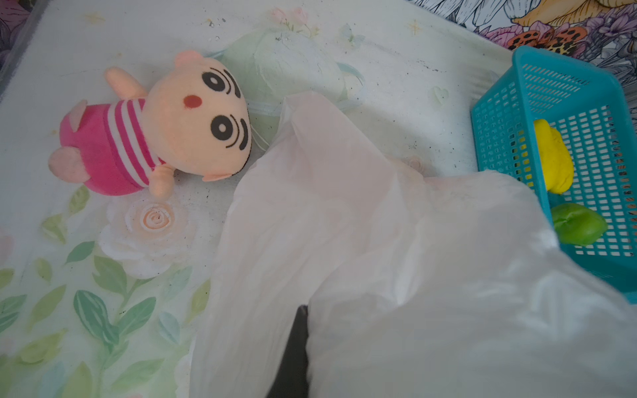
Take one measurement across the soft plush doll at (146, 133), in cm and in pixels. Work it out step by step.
True size ≈ 11.8 cm
Opposite edges: (135, 80), (161, 198)
Size in pixels = √((161 - 135)² + (198 - 80)²) = 121 px
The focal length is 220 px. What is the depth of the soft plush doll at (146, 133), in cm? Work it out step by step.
Distance = focal length × true size / size in pixels = 220 × 11.8 / 121 = 21.5 cm
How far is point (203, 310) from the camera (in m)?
0.256
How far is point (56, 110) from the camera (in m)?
0.258
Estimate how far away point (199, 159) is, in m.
0.219
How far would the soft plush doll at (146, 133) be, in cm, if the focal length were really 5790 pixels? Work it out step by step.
Distance = focal length × true size / size in pixels = 5790 × 11.8 / 121 = 564.6 cm
